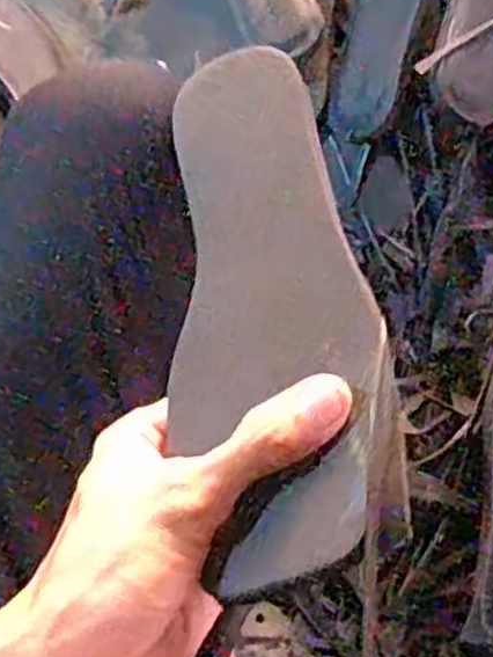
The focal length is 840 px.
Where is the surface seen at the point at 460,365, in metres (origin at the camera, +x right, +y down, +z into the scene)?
(0.163, 0.028, 0.638)

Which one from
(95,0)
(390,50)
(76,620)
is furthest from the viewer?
(95,0)

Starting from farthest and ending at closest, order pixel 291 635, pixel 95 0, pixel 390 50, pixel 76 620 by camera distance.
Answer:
pixel 95 0 > pixel 390 50 > pixel 291 635 > pixel 76 620

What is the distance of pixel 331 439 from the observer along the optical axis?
0.970 ft

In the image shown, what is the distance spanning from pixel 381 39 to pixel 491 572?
1.345ft

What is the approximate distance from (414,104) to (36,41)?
344 mm

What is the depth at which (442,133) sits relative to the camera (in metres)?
0.655

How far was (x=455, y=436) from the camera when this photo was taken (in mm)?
623

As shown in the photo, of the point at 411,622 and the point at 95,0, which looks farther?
the point at 95,0

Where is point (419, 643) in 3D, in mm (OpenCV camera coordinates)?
(124, 225, 600)

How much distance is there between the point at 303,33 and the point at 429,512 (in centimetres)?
38.3

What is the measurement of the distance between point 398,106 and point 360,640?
15.56 inches

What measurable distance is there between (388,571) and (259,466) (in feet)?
1.144

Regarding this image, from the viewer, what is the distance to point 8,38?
0.741 metres

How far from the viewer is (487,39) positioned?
0.650 metres

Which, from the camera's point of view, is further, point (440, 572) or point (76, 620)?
point (440, 572)

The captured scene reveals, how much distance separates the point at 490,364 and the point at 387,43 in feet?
0.848

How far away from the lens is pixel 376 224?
0.657 meters

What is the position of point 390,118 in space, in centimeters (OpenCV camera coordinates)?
(11.2, -16.2, 64.7)

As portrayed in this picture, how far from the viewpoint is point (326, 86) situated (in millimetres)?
658

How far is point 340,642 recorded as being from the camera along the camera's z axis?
0.582 metres

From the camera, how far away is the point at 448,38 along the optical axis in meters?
0.640

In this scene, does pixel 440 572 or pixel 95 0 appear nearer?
pixel 440 572
